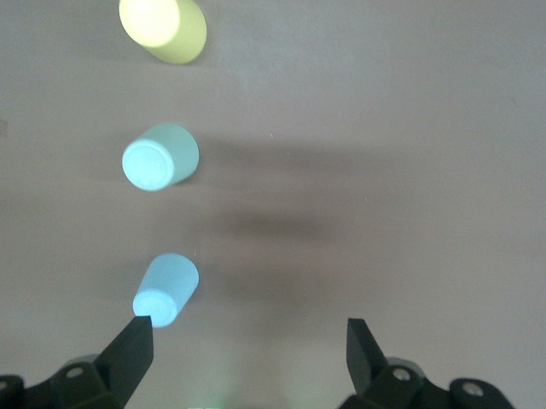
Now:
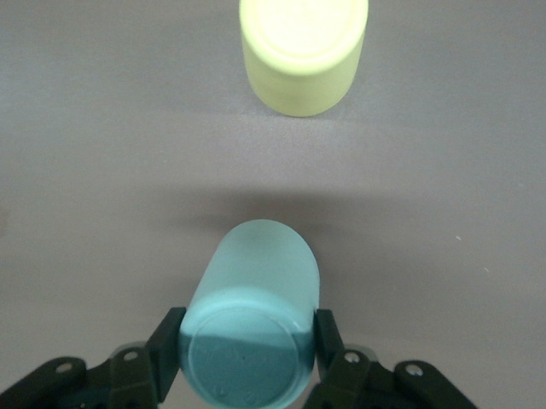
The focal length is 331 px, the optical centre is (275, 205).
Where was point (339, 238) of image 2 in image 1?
[206, 137]
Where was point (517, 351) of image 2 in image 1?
[308, 201]
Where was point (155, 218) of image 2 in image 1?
[99, 126]
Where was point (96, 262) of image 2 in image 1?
[66, 154]
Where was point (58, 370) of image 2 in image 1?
on the gripper
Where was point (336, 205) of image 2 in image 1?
[202, 118]
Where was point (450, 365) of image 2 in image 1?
[273, 211]
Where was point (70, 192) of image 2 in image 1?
[45, 110]
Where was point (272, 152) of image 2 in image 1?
[163, 86]
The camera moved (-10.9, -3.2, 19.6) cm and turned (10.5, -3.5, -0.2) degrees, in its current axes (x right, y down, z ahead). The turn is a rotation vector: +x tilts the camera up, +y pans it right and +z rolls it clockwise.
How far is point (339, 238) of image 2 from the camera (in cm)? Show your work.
In image 1: (206, 137)
Lens distortion: small
With the camera's turn undone = (206, 137) rotated by (-10.5, 3.5, 0.2) degrees = (228, 199)
Shift in x = 228 - 339 = -111 px
Pixels from centre = 228 - 275 = -47 px
Depth = (focal length · move right - pixels from centre · move ahead) / shift = (331 · (-10.9) - (-47) · 19.6) / (-111) = (-3607.9 - (-921.2)) / (-111) = -2686.7 / (-111) = 24.2 cm
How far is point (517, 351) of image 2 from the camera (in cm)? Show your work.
In image 1: (308, 201)
Lens distortion: small
With the camera's turn undone = (308, 201) rotated by (-10.5, 3.5, 0.2) degrees = (329, 263)
Shift in x = 329 - 517 = -188 px
Pixels from centre = 329 - 275 = 54 px
Depth = (focal length · move right - pixels from centre · move ahead) / shift = (331 · (-10.9) - 54 · 19.6) / (-188) = (-3607.9 - 1058.4) / (-188) = -4666.3 / (-188) = 24.8 cm
